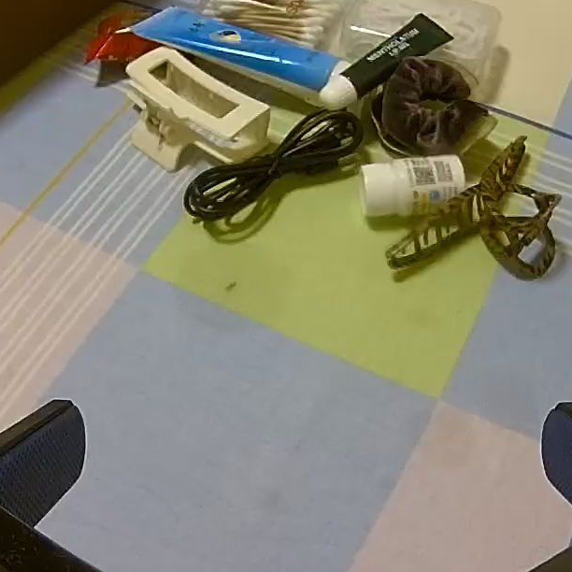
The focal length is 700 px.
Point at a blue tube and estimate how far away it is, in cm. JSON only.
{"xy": [250, 52], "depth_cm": 36.7}
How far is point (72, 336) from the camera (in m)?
0.30
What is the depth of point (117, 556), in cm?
23.9
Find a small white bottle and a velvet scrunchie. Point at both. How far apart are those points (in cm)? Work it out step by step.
Small white bottle: pixel (409, 181), depth ~ 31.5 cm
Velvet scrunchie: pixel (421, 106), depth ~ 34.4 cm
Offset in the image plane ~ 4.2 cm
Depth offset = 34.4 - 31.5 = 2.9 cm
Straight-line distance = sqrt(offset in the image plane**2 + depth offset**2) = sqrt(4.2**2 + 2.9**2) = 5.1 cm
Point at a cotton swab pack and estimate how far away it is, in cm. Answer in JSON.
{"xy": [275, 2], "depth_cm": 39.9}
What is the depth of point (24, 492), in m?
0.10
